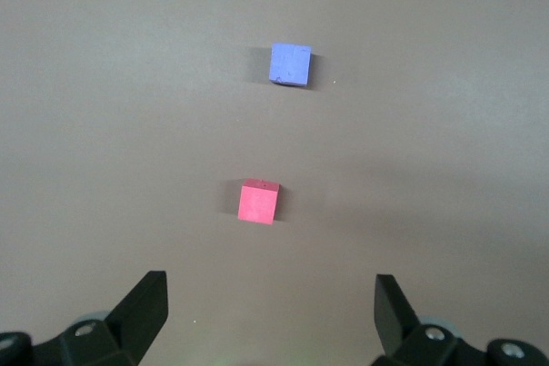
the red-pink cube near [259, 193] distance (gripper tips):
430 millimetres
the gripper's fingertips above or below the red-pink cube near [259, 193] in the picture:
below
